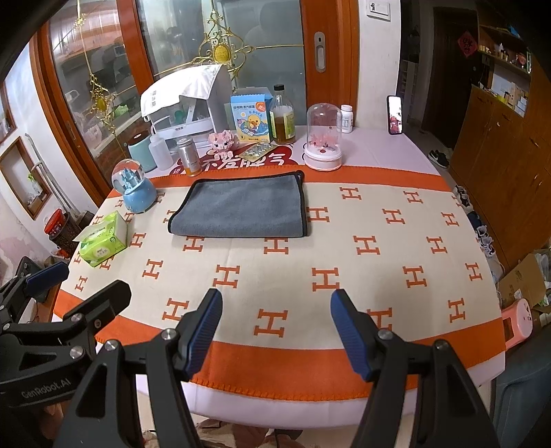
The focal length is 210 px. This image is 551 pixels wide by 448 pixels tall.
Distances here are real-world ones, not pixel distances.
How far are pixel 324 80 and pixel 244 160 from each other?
431 mm

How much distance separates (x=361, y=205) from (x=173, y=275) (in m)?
0.425

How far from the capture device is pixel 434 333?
0.835ft

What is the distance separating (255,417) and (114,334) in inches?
12.15

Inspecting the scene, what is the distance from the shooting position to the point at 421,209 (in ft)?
1.372

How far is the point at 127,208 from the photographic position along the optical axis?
1.577 ft

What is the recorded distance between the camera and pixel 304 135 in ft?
2.209

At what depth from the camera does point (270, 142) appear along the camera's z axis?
2.118 feet

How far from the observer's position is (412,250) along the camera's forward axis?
358 mm

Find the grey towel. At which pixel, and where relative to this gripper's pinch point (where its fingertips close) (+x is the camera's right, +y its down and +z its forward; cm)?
(241,210), offset (-7.7, -9.3, 31.5)

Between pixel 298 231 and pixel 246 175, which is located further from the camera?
pixel 246 175

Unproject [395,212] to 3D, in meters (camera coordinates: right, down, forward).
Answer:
(0.268, -0.054, 0.420)

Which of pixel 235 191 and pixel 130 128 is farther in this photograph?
pixel 130 128

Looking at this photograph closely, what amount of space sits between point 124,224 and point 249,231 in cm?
36.2

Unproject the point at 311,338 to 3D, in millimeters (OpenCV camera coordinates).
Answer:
(52, 152, 287)

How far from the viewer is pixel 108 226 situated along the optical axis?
398mm

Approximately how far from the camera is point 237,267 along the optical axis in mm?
373

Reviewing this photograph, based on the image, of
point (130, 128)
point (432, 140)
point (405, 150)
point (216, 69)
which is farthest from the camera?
point (432, 140)
